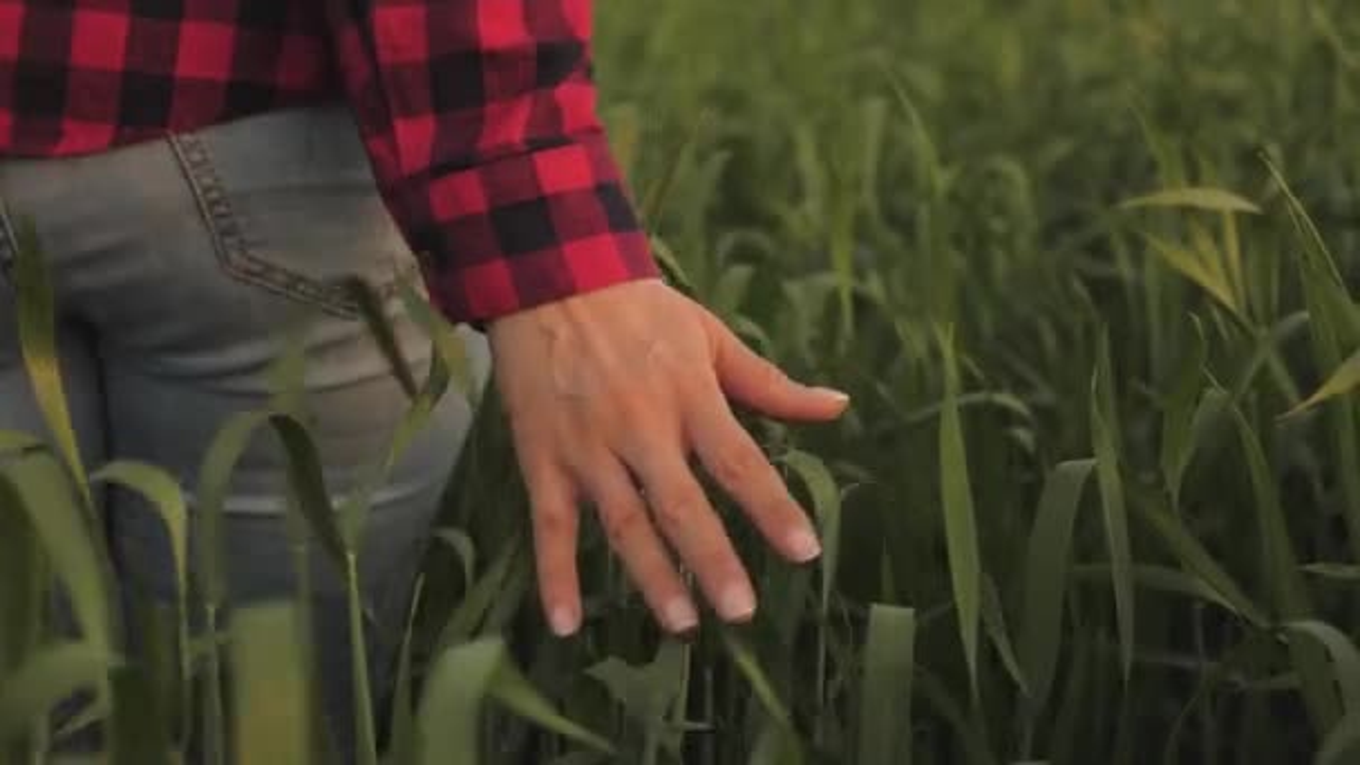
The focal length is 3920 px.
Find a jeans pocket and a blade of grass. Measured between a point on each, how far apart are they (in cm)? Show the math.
Jeans pocket: at (296, 206), depth ≈ 210.5 cm
Blade of grass: at (958, 513), depth ≈ 198.8 cm
Gap across the image ≈ 38.3 cm
Depth gap = 210.5 - 198.8 = 11.7 cm
Total distance = √(gap across the image² + depth gap²) = √(38.3² + 11.7²) = 40.0 cm
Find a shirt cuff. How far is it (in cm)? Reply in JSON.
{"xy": [526, 231], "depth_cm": 198.3}
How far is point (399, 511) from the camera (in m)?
2.236
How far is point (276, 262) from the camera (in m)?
2.107
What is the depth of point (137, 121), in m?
2.073
